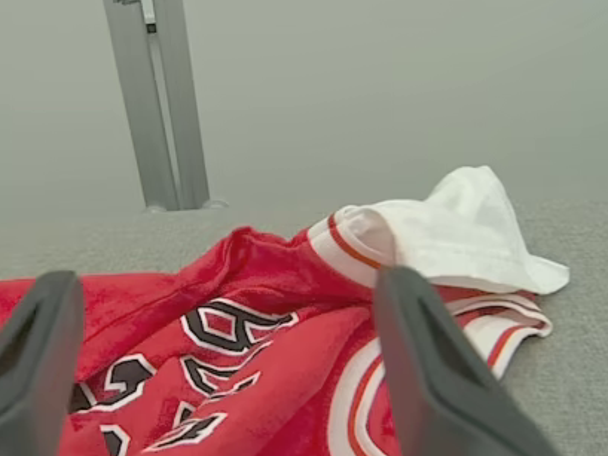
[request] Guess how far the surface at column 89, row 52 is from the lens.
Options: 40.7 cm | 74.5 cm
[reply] 74.5 cm
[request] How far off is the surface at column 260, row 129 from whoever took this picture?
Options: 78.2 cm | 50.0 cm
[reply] 78.2 cm
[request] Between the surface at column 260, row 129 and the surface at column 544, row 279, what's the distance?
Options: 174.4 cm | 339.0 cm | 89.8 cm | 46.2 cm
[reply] 46.2 cm
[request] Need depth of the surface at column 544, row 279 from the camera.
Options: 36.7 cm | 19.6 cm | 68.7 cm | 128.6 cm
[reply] 36.7 cm
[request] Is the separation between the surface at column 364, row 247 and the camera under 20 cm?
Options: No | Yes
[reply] No
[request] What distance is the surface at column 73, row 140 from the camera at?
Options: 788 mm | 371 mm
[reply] 788 mm
